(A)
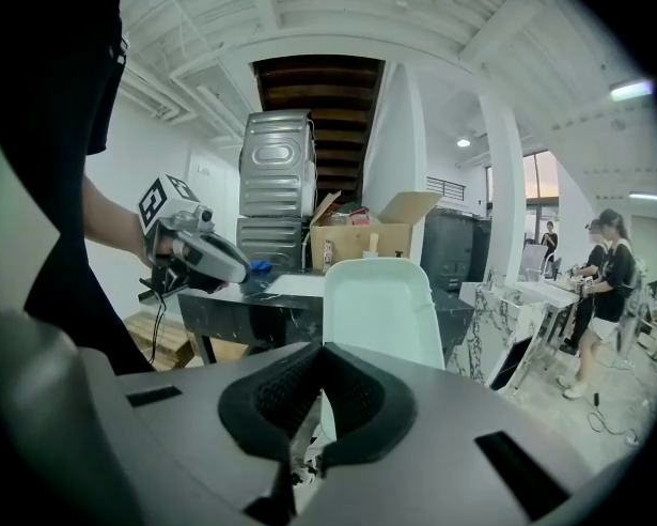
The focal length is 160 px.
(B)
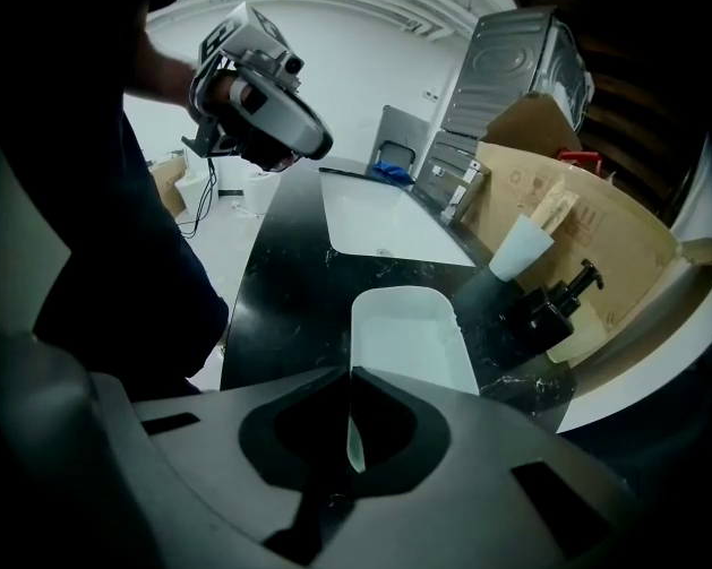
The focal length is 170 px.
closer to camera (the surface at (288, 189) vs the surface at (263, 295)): the surface at (263, 295)
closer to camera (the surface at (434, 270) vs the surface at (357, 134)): the surface at (434, 270)
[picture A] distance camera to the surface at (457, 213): 1064 mm
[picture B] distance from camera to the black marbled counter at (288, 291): 147 mm
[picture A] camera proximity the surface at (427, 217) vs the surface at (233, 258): the surface at (233, 258)
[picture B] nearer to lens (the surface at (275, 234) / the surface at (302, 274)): the surface at (302, 274)
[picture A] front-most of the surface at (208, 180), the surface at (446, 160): the surface at (208, 180)
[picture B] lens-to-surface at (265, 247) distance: 177 mm
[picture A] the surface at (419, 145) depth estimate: 931 mm
